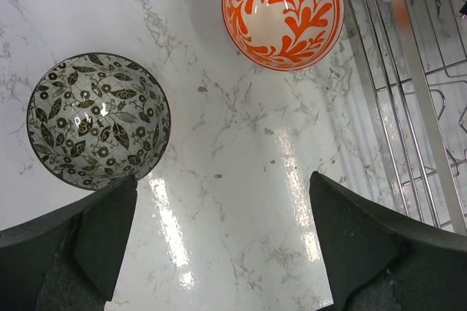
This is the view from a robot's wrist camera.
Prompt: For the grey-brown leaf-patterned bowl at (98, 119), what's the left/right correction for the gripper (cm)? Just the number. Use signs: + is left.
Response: 12.4

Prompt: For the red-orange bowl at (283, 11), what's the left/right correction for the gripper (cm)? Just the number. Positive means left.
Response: -6.2

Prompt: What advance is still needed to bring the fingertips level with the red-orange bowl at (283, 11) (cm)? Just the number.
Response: 22.5

